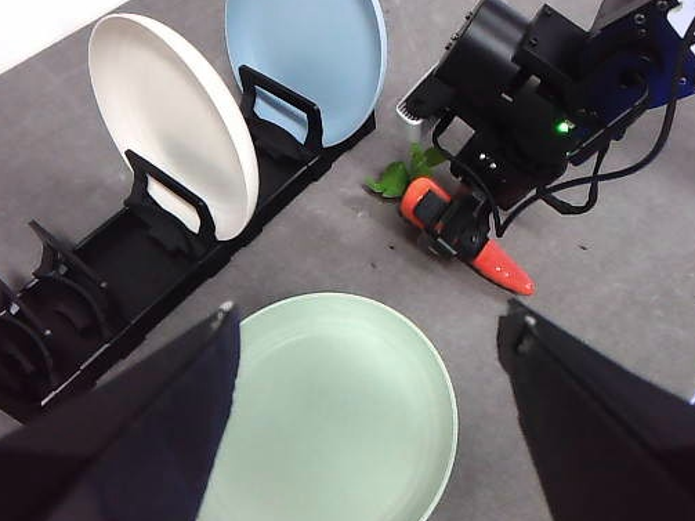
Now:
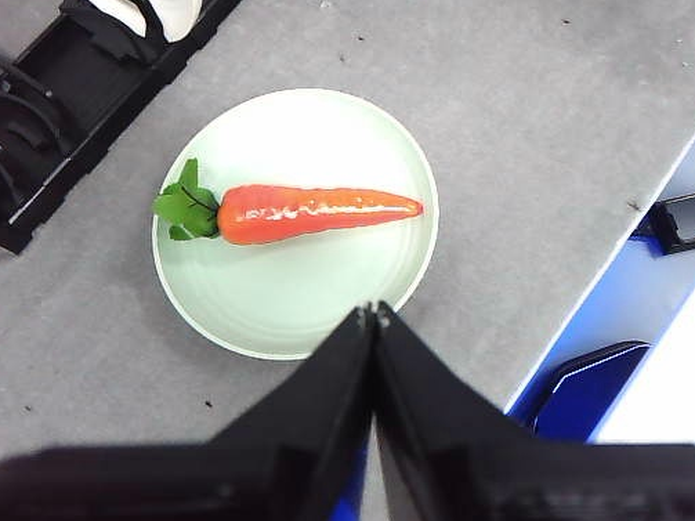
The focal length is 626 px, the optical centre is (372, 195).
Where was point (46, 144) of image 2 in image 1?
[89, 327]
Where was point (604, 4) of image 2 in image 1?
[619, 235]
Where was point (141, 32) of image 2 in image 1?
[195, 229]
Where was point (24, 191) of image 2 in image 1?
[60, 374]
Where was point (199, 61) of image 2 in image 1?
[242, 257]
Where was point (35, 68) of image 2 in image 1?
[92, 254]
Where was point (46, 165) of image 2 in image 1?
[85, 349]
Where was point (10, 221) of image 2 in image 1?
[42, 403]
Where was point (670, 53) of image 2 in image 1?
[684, 286]
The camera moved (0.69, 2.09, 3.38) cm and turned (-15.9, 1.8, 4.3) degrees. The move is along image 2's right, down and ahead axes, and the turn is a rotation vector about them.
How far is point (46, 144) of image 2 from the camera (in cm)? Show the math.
Match in image 1: (89, 327)
Lens distortion: small
Corrected for the turn = (89, 327) rotated by (15.9, -1.8, -4.3) degrees = (76, 173)
Disparity in x = 76 - 46 = 30 px
Pixels from centre = 76 - 372 = -296 px
Depth = (focal length × move right - pixels from centre × move ahead) / disparity = (626 × 0.69 - (-296) × 3.38) / 30 = (431.94 - (-1000.48)) / 30 = 1432.42 / 30 = 47.7 cm
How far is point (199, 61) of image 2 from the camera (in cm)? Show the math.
Match in image 1: (242, 257)
Lens distortion: small
Corrected for the turn = (242, 257) rotated by (15.9, -1.8, -4.3) degrees = (218, 92)
Disparity in y = 92 - 61 = 31 px
Pixels from centre = 92 - 195 = -103 px
Depth = (focal length × move down - pixels from centre × move ahead) / disparity = (626 × 2.09 - (-103) × 3.38) / 31 = (1308.34 - (-348.14)) / 31 = 1656.48 / 31 = 53.4 cm
